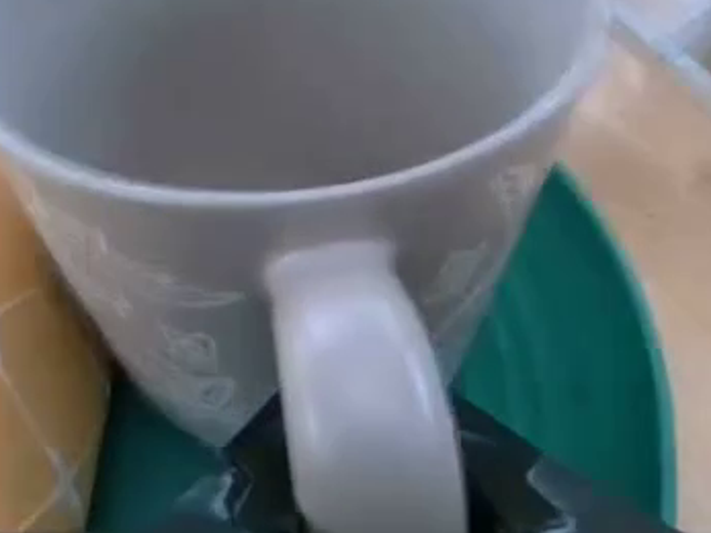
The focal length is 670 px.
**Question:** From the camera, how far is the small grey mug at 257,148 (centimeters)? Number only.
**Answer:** 16.7

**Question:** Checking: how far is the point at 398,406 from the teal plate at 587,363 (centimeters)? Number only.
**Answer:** 11.8

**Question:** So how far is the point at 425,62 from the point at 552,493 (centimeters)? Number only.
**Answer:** 10.5

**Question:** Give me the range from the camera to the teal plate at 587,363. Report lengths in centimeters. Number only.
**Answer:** 17.2

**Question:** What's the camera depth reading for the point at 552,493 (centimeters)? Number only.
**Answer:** 6.6

